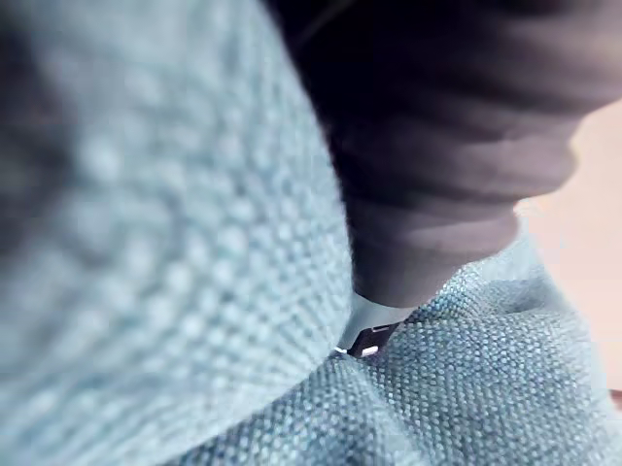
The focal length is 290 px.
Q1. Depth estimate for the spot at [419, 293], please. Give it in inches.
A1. Around 3.2 in.

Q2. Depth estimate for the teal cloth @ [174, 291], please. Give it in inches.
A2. Around 1.7 in.

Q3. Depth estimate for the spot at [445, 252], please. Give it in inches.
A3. Around 2.8 in.

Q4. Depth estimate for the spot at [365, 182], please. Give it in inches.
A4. Around 2.6 in.

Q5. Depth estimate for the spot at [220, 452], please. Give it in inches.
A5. Around 3.1 in.

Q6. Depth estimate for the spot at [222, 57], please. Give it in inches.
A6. Around 1.5 in.

